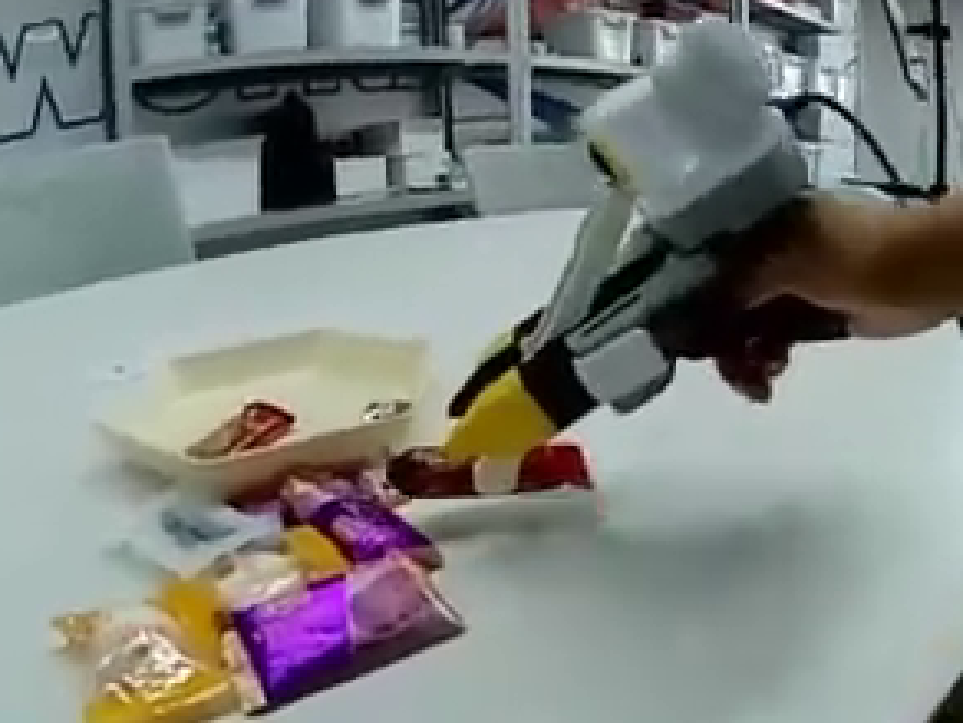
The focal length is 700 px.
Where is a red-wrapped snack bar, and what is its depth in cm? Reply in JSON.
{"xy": [423, 477], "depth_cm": 31.0}
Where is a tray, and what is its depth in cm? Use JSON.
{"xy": [321, 378], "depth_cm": 49.7}
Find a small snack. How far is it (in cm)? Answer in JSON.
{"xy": [380, 612], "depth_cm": 24.4}
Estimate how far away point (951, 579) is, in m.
0.259
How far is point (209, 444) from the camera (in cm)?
36.7
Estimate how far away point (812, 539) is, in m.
0.298
